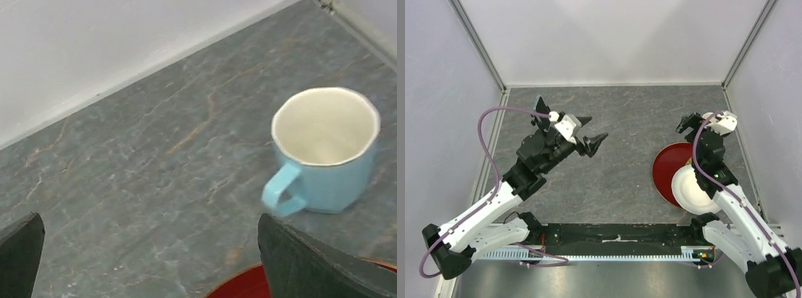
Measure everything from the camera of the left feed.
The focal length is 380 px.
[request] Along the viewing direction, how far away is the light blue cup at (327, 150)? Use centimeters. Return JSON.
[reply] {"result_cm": 34.5}
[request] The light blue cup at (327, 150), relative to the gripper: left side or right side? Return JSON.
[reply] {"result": "right"}
